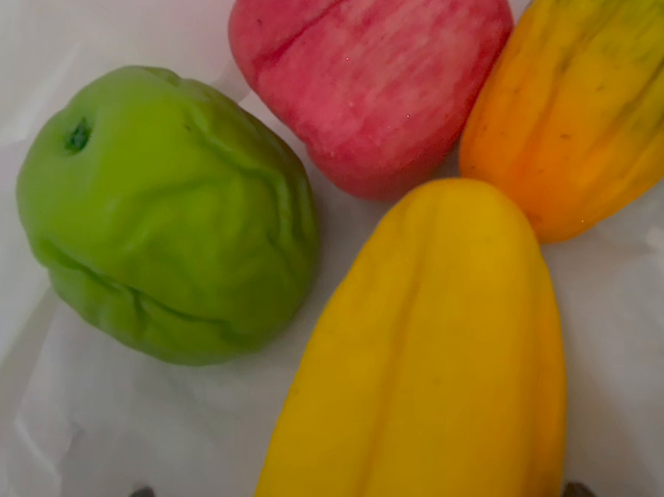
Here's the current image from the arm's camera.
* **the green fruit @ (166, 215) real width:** 8.0 centimeters.
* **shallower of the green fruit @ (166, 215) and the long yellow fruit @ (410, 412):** The long yellow fruit.
